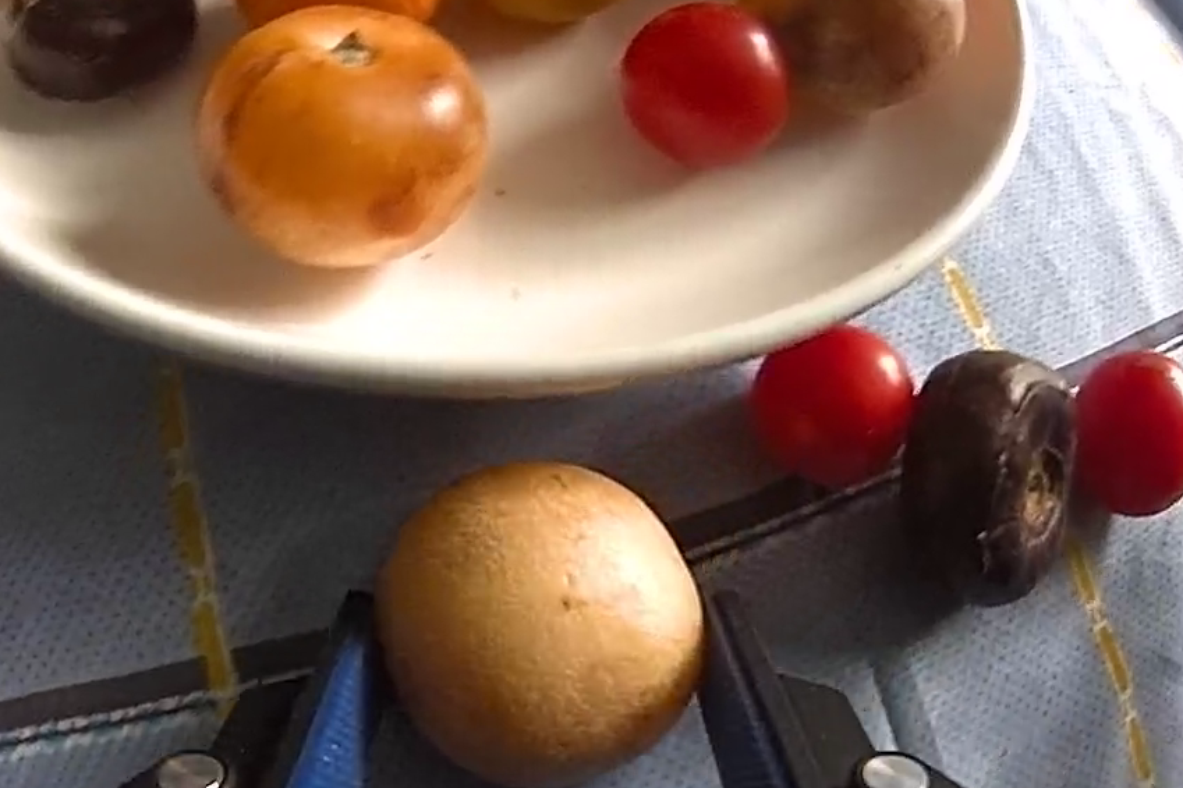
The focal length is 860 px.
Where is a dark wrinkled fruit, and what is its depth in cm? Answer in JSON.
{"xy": [988, 432], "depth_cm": 11.7}
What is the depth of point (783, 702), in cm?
9.0
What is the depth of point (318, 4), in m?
0.128
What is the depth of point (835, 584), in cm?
13.8
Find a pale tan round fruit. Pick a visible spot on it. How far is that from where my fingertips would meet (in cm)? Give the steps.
Where the fingertips would meet: pixel (537, 627), depth ~ 13.1 cm
Pale tan round fruit: pixel (539, 620), depth ~ 10.0 cm
Ahead = object depth - fingertip depth = 10.0 - 13.1 = -3.1 cm
Right of the fingertips ~ 0.0 cm
Down from the fingertips ~ -0.9 cm
Distance = sqrt(ahead**2 + right**2 + down**2) = sqrt((-3.1)**2 + 0.0**2 + (-0.9)**2) = 3.2 cm
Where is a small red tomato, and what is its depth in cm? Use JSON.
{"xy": [1144, 425], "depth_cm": 13.2}
